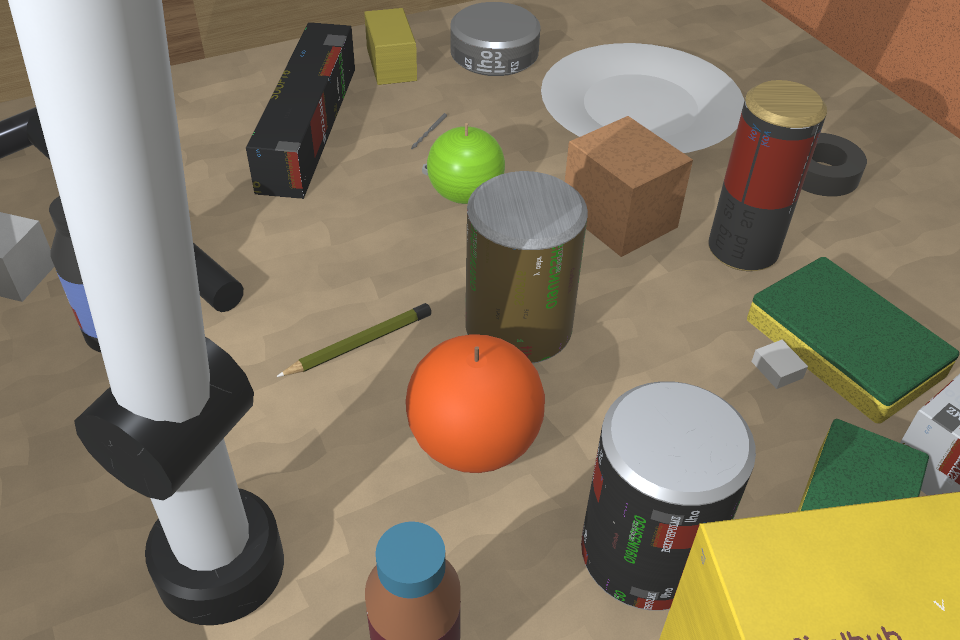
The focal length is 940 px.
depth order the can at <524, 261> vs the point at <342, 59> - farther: point at <342, 59>
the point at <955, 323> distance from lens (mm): 663
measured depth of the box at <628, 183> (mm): 660
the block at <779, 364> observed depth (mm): 616
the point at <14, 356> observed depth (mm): 622
